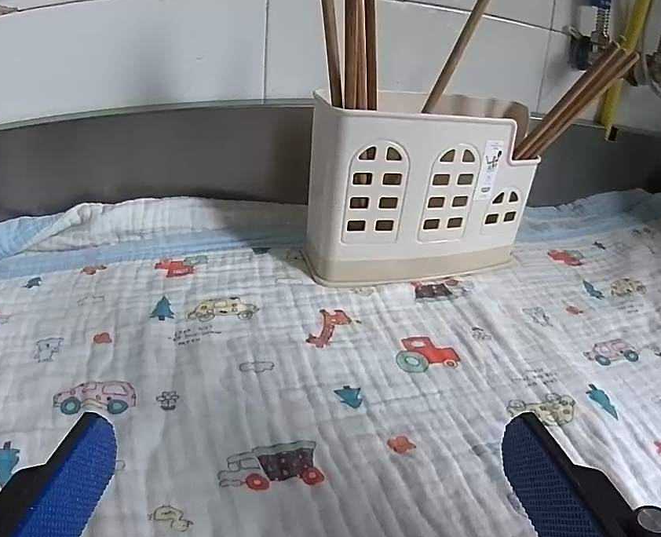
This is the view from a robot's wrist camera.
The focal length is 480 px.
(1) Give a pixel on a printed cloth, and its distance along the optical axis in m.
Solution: (304, 369), 0.298 m
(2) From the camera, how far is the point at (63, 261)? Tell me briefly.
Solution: Close to 0.375 m.
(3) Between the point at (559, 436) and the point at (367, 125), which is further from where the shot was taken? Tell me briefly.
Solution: the point at (367, 125)
